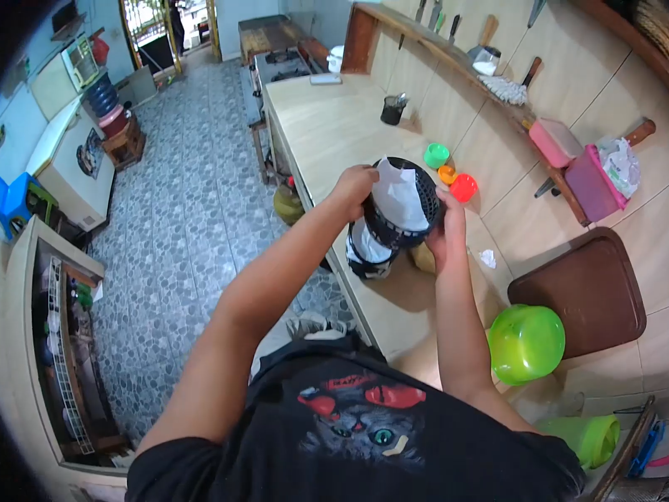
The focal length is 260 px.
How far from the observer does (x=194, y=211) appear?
161.8 centimetres

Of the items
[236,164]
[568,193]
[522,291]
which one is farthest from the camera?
[236,164]

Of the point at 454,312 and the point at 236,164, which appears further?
the point at 236,164

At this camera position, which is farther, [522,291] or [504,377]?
[522,291]

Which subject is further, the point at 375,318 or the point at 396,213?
the point at 375,318

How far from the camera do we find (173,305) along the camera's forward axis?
1.403 metres

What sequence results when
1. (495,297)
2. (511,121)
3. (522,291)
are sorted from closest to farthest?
1. (511,121)
2. (522,291)
3. (495,297)

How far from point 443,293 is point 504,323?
25.2 centimetres

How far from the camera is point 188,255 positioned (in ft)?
5.002

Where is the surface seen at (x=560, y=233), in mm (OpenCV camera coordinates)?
(599, -51, 490)

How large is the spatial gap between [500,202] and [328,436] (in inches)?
31.29

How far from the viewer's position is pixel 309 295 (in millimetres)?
1482

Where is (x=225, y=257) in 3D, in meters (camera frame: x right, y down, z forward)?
(-0.689, 0.038, 1.527)

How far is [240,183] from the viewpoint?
177.7 centimetres

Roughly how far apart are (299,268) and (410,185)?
0.324m

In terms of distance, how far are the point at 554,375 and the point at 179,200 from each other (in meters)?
2.294

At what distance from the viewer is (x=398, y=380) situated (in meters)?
0.320

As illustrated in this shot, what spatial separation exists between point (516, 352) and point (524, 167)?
0.500 meters

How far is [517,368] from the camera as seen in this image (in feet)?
1.403

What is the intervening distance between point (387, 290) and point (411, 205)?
30.6 centimetres

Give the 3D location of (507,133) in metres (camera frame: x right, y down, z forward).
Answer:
(0.481, -0.341, 0.554)

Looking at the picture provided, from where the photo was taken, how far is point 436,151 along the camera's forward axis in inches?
32.24

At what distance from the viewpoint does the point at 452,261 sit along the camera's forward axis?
418mm
